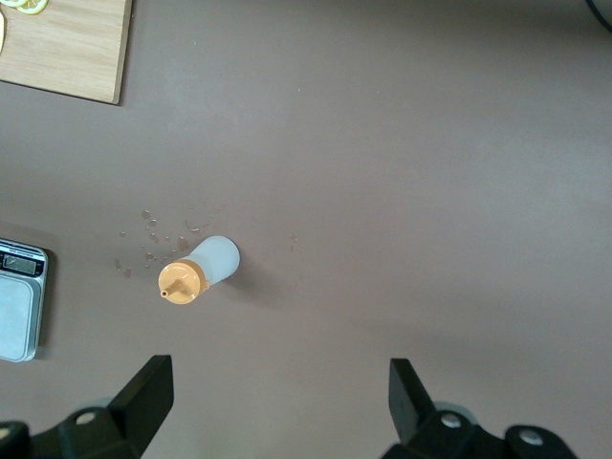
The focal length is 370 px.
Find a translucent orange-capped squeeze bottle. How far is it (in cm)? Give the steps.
Position in the image: (213, 260)
Edges: (188, 256), (209, 286)
Apparent size = sqrt((209 - 188)**2 + (286 - 256)**2) = 37 px
Actual size ~ 4.8 cm
Depth = focal length * actual size / apparent size = 370 * 4.8 / 37 = 48.0 cm
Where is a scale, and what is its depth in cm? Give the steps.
Position in the image: (24, 262)
Edges: (23, 244), (23, 360)
Apparent size = 360 - 244 = 116 px
Actual size ~ 19.8 cm
Depth = focal length * actual size / apparent size = 370 * 19.8 / 116 = 63.2 cm
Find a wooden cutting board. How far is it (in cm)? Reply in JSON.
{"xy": [67, 50], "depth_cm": 56.7}
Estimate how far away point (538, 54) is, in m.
0.531
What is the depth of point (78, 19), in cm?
55.9
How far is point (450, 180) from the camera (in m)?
0.564
